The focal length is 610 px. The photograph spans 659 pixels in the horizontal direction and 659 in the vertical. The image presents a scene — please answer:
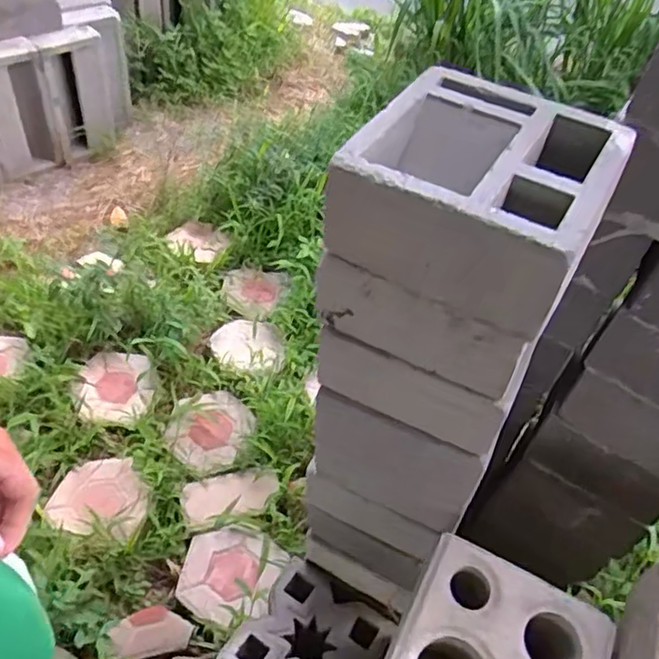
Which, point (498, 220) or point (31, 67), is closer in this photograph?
point (498, 220)

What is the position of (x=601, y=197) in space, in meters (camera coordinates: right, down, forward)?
(0.204, -0.099, 0.461)

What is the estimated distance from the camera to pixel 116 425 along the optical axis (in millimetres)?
1309

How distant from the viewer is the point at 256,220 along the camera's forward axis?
1.675 metres

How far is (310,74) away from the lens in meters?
2.530

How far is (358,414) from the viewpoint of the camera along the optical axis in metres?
0.685

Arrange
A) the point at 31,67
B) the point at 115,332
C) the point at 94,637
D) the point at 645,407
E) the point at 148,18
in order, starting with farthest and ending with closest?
the point at 148,18
the point at 31,67
the point at 115,332
the point at 94,637
the point at 645,407

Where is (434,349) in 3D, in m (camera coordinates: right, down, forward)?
(0.096, 0.019, 0.563)

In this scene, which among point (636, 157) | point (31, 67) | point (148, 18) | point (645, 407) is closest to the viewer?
point (636, 157)

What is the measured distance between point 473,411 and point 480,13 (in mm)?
1903

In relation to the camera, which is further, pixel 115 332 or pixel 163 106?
pixel 163 106

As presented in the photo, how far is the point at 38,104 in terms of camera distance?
1782 mm

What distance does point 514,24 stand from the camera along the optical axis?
2.106 metres

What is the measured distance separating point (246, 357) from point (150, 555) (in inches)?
19.21

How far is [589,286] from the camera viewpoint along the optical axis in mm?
744

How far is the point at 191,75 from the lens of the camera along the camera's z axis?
222.6 centimetres

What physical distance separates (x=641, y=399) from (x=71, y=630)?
94.5cm

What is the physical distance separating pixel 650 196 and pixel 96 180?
172.3cm

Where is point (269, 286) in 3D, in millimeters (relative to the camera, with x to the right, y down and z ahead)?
(-161, -116, 1638)

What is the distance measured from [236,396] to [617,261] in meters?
0.891

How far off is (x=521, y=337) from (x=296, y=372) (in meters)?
1.000

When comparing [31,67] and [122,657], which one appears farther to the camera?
[31,67]

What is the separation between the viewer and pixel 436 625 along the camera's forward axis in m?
0.636
